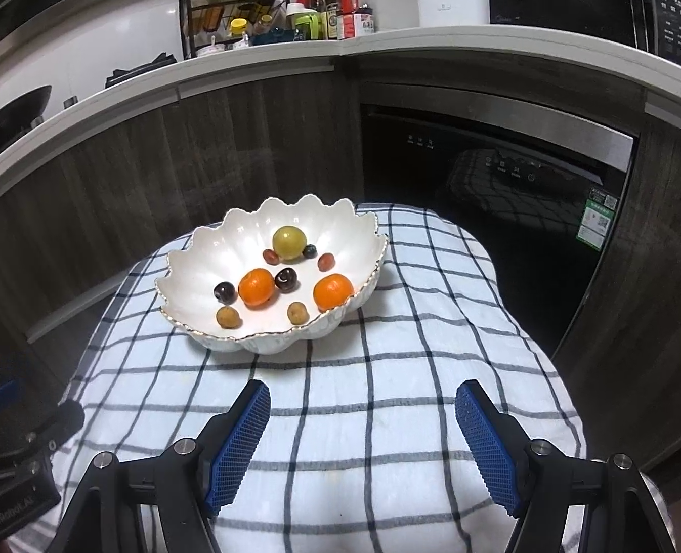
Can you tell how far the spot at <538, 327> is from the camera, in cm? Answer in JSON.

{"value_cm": 48.5}

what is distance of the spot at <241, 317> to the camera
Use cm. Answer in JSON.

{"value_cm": 35.7}

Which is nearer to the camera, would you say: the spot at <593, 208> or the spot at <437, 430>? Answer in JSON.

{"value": "spot at <437, 430>"}

